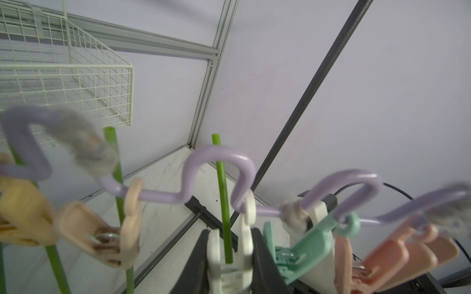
The gap between the jaw tips and the white peg located at [245, 224] is about 16 millimetres.
